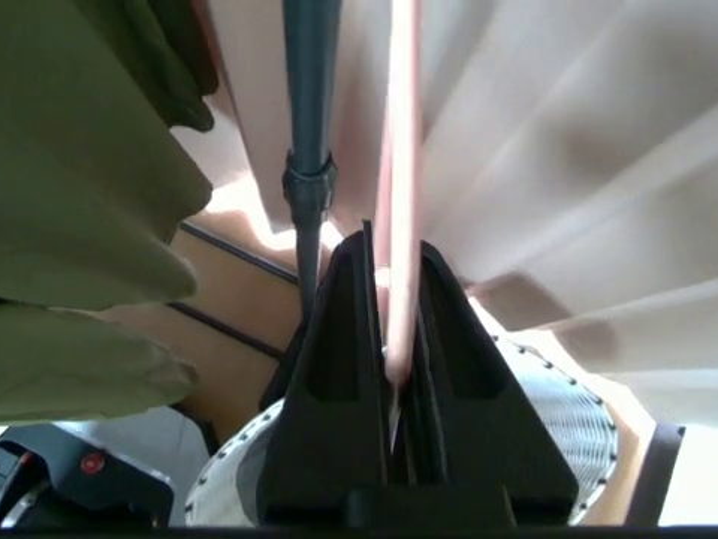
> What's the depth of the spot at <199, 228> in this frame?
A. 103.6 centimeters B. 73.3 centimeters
A
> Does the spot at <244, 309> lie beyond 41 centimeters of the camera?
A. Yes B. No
A
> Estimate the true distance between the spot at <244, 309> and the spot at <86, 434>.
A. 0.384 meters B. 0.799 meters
A
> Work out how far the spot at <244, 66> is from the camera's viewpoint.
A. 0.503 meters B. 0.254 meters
A
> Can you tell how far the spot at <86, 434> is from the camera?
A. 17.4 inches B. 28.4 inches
B
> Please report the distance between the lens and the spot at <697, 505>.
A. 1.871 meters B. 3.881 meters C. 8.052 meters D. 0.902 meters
D
